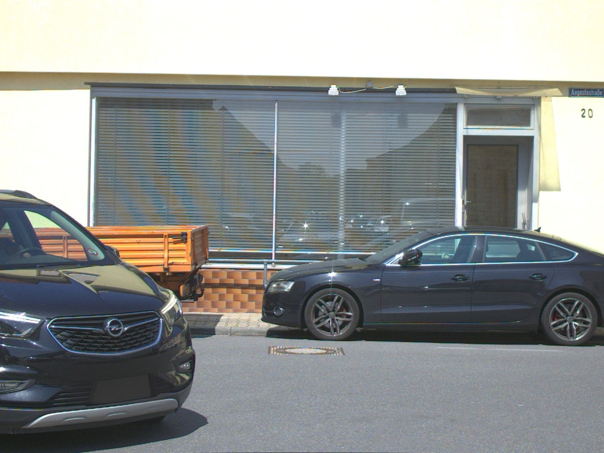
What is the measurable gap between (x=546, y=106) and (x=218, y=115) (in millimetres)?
6319

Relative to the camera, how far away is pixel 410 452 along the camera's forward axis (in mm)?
8212

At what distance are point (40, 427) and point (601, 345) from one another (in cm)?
940

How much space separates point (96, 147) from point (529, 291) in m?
6.58

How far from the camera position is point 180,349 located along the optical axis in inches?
313

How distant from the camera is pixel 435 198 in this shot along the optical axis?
870 inches

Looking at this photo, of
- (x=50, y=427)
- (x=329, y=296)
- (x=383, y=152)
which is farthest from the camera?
(x=383, y=152)

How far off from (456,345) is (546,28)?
533 cm

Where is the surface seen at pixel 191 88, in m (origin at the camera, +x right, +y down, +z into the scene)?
(-1.55, -1.92, 18.16)

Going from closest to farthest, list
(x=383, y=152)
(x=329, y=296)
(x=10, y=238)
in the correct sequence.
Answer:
(x=10, y=238) < (x=329, y=296) < (x=383, y=152)

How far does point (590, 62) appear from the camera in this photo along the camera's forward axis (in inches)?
705

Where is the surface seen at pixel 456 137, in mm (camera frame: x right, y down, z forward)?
(2178, -1257, 18295)

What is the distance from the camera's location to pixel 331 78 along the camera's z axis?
18.1 meters

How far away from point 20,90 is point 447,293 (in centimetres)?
699

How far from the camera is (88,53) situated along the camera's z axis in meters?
18.0

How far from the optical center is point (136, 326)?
7969 mm

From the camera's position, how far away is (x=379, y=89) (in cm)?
1815

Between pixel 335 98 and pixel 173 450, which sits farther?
pixel 335 98

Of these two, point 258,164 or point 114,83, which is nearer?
point 114,83

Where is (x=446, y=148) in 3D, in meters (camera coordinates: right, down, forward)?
(2.47, -1.32, 22.16)

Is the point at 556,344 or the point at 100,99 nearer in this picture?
the point at 556,344

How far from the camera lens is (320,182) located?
22.2 meters

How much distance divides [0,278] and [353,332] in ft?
24.4
